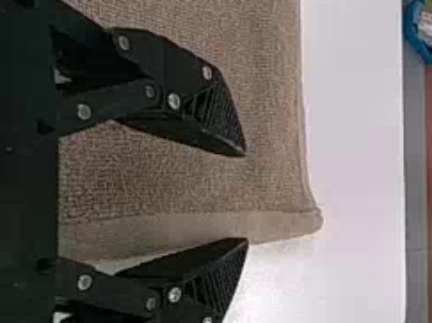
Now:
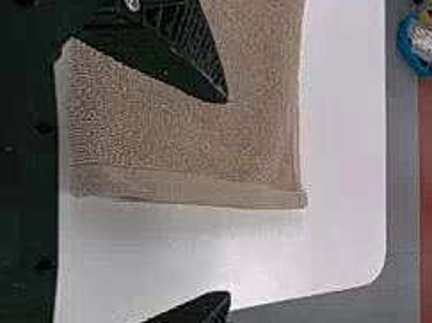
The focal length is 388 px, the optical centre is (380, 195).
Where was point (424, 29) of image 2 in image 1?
[430, 13]
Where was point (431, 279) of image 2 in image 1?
out of view
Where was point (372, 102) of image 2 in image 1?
[388, 130]
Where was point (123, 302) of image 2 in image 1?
out of view
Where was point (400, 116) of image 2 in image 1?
[407, 107]
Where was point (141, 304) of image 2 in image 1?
out of view
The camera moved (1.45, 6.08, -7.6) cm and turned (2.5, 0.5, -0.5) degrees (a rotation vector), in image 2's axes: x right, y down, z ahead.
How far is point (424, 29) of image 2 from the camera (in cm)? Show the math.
In image 1: (430, 13)
Lens distortion: small
Corrected for the turn = (430, 13) rotated by (-2.5, -0.5, 0.5) degrees = (427, 34)
Parallax in y = 34 − 29 = 5 px, too small to triangulate
Depth ≈ 208.8 cm
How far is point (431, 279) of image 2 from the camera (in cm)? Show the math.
In image 1: out of view, so can't triangulate
Depth ≈ 222.6 cm
